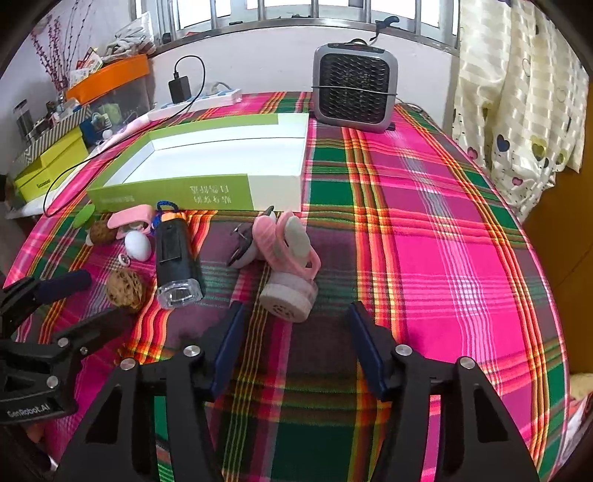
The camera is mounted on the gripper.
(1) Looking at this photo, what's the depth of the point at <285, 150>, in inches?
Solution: 9.6in.
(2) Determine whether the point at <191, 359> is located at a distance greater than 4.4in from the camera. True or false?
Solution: False.
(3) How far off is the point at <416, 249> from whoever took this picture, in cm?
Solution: 15.3cm.
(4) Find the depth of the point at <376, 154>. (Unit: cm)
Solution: 24.3cm.
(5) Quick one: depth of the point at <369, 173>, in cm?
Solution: 21.4cm.
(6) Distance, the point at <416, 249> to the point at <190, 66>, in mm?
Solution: 741mm.
